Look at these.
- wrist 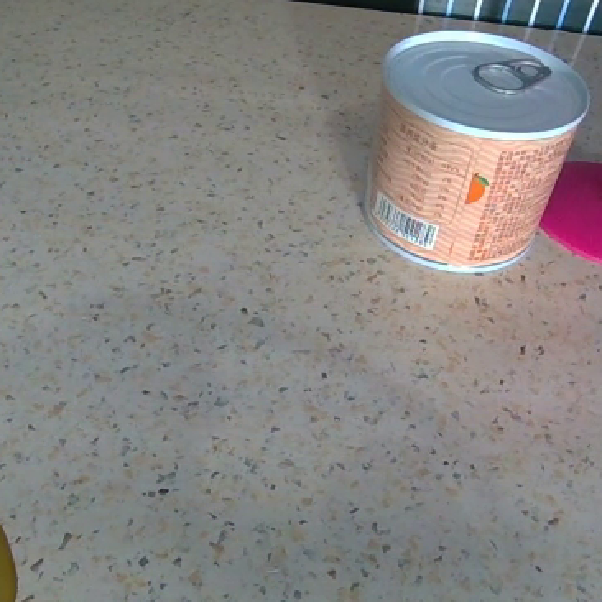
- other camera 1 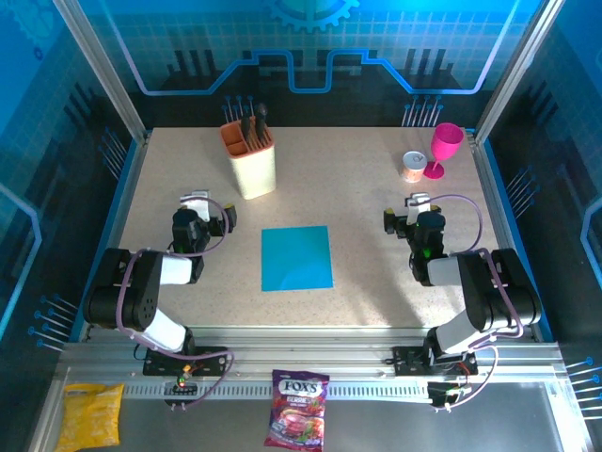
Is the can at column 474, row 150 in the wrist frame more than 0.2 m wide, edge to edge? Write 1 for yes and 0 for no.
0
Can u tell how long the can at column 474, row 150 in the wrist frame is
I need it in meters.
Roughly 0.096 m.
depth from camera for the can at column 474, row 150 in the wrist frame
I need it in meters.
It's roughly 0.220 m from the lens.
